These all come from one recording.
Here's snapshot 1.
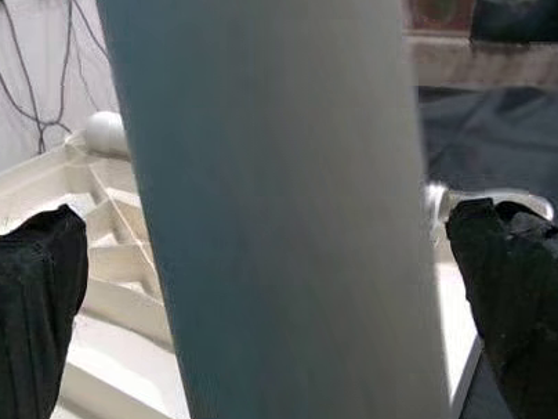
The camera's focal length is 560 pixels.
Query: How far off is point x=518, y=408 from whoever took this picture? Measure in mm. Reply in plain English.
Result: In this image, the depth of point x=518, y=408 is roughly 87 mm.
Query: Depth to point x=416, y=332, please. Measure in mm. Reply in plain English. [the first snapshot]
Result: The distance from the camera to point x=416, y=332 comes out to 92 mm.
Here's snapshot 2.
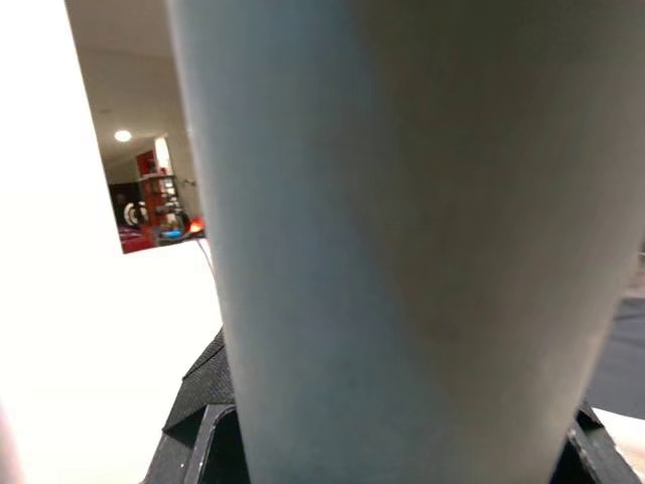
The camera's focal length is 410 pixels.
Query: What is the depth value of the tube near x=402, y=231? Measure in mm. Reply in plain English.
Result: In this image, the depth of the tube near x=402, y=231 is roughly 51 mm.
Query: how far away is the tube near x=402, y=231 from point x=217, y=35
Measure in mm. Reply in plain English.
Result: The real-world distance between point x=217, y=35 and the tube near x=402, y=231 is approximately 33 mm.
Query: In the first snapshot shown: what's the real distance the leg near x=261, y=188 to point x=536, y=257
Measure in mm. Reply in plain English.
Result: Measured point to point, the leg near x=261, y=188 and point x=536, y=257 are 41 mm apart.
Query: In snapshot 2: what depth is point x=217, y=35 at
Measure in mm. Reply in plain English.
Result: The depth of point x=217, y=35 is 50 mm.
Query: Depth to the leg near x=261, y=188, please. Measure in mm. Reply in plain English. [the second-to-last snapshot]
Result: The z-distance from the camera to the leg near x=261, y=188 is 75 mm.
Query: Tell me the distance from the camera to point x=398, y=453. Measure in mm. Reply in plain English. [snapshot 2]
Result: Point x=398, y=453 lies at roughly 60 mm from the camera.
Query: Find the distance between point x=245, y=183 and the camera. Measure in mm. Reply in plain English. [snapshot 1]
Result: The estimated depth of point x=245, y=183 from the camera is 75 mm.
